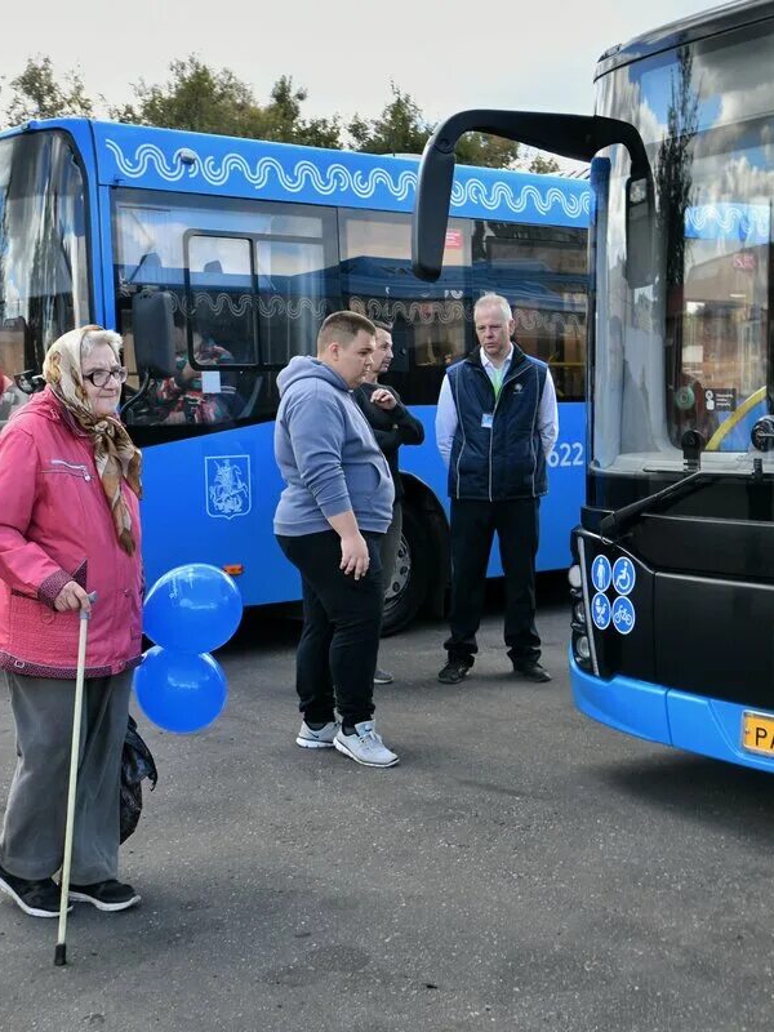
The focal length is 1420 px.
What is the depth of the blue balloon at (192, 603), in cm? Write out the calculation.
Edge pixels: (142, 610), (242, 610)
Real size ≈ 30.6 cm
Apparent size = 242 − 142 = 100 px
Distance from the camera = focal length × real size ÷ apparent size = 1420 × 30.6 ÷ 100 = 434.5 cm
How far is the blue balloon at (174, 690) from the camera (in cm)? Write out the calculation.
Edge pixels: (133, 690), (227, 690)
Real size ≈ 28.9 cm
Apparent size = 227 − 133 = 94 px
Distance from the camera = focal length × real size ÷ apparent size = 1420 × 28.9 ÷ 94 = 436.6 cm
